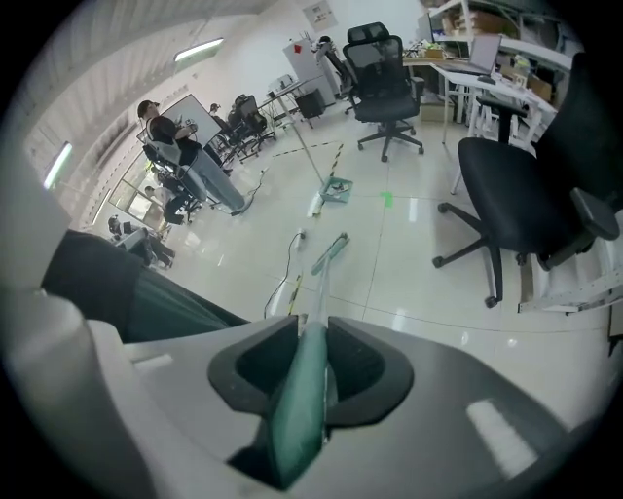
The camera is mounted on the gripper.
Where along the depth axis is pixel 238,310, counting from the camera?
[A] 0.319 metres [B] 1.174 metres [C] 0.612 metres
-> B
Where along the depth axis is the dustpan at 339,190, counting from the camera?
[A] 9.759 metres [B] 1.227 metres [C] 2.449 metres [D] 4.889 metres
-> B
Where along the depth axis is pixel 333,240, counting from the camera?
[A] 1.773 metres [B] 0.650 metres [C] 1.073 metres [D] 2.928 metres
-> C
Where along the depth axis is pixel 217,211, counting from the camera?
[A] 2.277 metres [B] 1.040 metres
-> A
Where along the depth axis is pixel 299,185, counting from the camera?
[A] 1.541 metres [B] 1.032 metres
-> A
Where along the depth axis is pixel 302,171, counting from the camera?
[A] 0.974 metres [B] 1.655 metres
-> B
